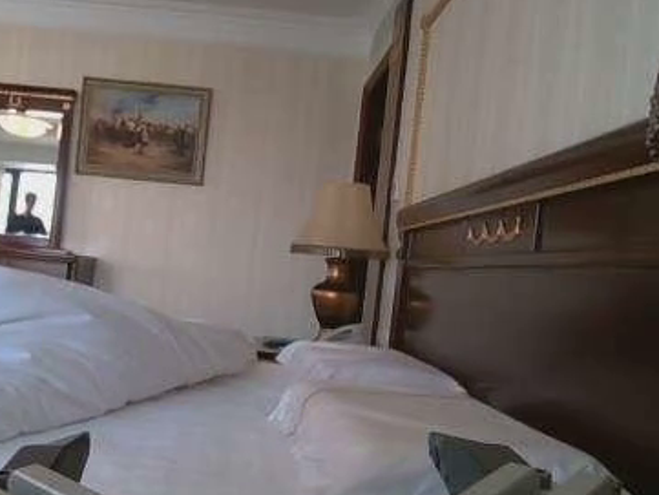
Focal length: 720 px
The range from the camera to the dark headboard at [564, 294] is 141 centimetres.
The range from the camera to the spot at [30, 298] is 125 centimetres.
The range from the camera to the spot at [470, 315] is 193 centimetres.
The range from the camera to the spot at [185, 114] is 438 centimetres.
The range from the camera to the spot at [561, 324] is 141 centimetres.
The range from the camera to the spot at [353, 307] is 314 centimetres.
